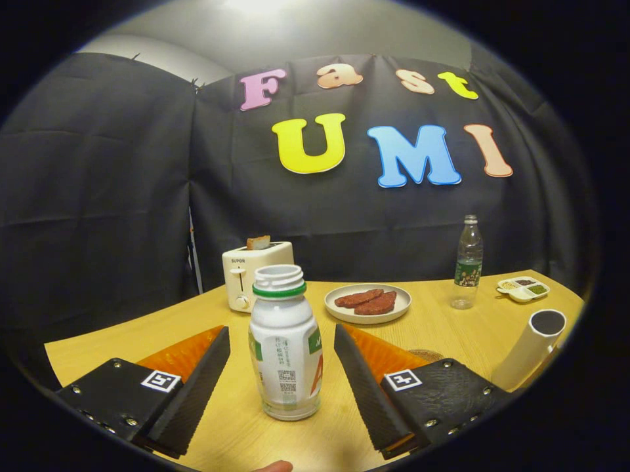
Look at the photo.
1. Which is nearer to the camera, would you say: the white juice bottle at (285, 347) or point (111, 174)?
white juice bottle at (285, 347)
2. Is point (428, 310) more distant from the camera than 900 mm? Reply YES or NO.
NO
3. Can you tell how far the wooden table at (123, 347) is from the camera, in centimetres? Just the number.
21.4
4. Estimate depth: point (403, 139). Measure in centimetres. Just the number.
72.6
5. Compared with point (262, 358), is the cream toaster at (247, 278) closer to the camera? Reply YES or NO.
NO
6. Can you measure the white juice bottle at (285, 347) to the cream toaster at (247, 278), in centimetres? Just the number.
32.6
